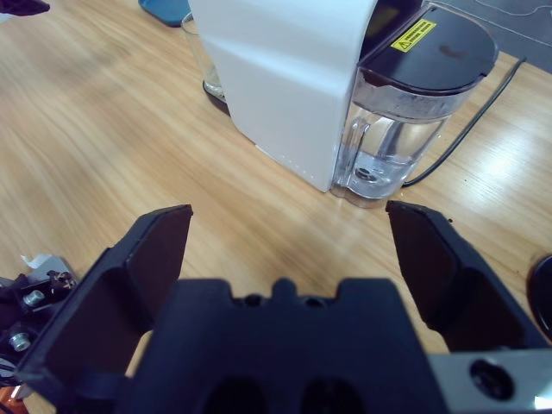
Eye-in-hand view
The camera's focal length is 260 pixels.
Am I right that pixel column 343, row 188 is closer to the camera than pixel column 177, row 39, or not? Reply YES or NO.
YES.
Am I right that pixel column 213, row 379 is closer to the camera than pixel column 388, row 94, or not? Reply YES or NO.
YES.
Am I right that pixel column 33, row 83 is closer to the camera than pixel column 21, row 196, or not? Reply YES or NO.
NO.
